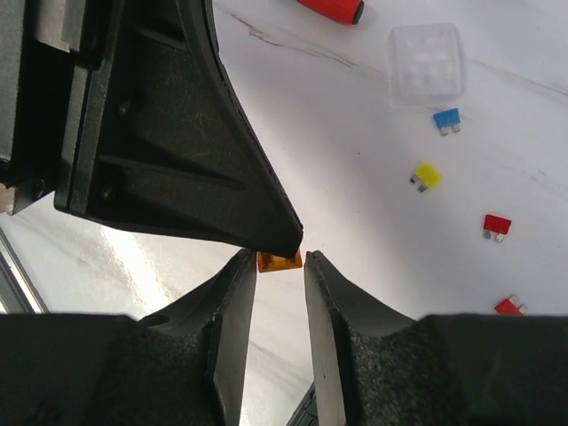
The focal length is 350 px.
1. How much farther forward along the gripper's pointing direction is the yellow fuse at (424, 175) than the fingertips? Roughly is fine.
Around 12 centimeters forward.
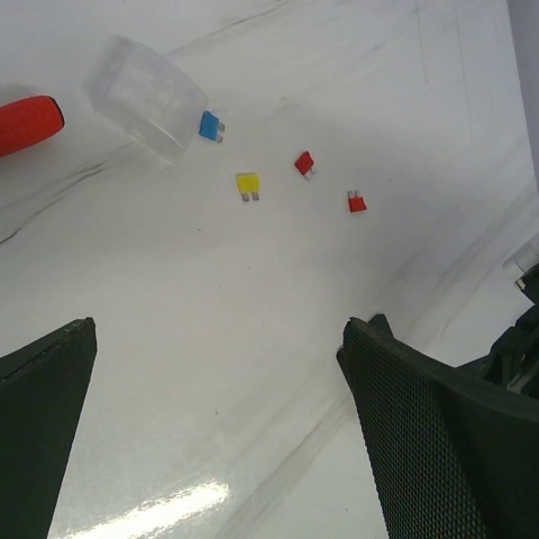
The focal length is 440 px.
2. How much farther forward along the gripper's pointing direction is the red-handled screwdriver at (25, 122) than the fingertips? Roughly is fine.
Around 12 centimeters forward.
